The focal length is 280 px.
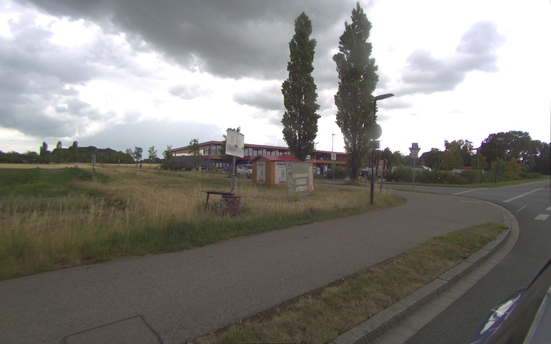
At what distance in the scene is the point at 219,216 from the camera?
8283 mm

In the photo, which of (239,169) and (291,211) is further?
(239,169)

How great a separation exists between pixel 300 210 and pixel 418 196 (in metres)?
9.38

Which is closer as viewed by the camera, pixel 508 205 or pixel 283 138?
pixel 508 205

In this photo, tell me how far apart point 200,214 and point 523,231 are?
8.17 metres

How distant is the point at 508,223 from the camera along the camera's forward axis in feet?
24.3

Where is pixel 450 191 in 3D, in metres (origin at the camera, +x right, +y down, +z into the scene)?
(12.08, 1.47, 19.31)

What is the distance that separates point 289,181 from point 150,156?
6844cm

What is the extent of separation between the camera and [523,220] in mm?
8237

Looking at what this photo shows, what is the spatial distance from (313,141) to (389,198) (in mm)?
18579

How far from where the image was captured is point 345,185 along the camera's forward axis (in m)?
22.1

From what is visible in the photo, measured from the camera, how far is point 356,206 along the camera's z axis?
9.95 m

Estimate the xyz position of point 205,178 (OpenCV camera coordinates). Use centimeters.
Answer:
(-725, 101, 3132)

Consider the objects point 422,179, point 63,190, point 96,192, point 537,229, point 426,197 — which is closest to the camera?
point 537,229

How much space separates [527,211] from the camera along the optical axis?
10.2 meters

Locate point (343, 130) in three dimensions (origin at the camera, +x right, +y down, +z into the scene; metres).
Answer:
(6.15, -3.20, 24.53)

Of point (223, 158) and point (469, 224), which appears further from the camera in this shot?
point (223, 158)

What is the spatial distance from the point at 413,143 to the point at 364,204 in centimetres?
1162

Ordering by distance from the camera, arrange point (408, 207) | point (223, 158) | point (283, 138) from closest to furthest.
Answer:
point (408, 207) < point (283, 138) < point (223, 158)

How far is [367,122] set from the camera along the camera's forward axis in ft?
78.8

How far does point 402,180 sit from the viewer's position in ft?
102

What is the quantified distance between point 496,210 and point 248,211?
9.04 m

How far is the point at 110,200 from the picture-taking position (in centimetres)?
1403
